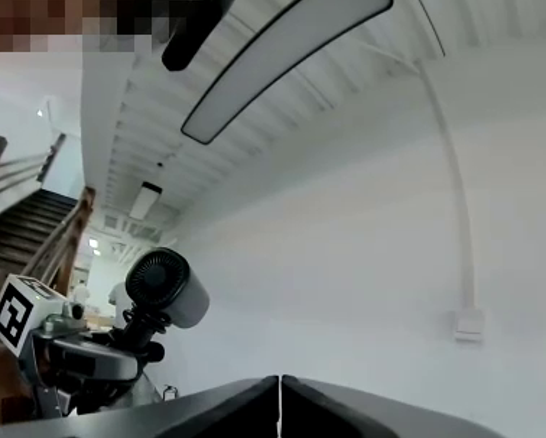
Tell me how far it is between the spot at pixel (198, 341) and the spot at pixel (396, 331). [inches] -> 59.4 inches
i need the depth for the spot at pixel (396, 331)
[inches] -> The depth is 23.4 inches.
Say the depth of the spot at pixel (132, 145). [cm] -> About 186.8 centimeters.
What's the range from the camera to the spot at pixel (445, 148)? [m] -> It's about 0.705 meters away.
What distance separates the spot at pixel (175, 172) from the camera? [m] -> It's about 2.254 meters away.
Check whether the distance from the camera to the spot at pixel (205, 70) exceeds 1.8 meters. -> Nope
